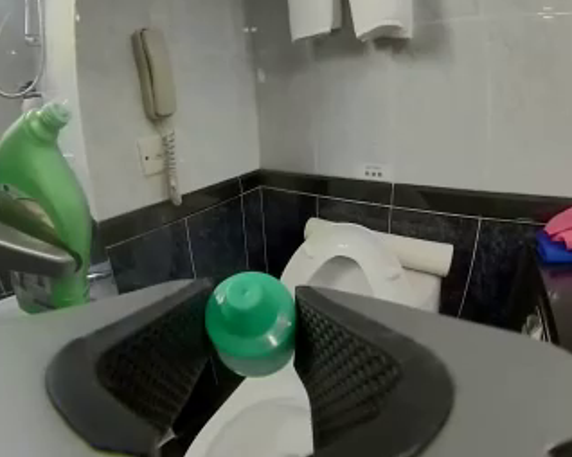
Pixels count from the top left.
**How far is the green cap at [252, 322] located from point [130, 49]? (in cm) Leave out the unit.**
65.1

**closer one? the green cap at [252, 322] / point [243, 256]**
green cap at [252, 322]

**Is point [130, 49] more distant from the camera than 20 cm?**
Yep

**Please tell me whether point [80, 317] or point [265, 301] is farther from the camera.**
point [265, 301]

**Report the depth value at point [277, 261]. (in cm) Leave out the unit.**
107.6

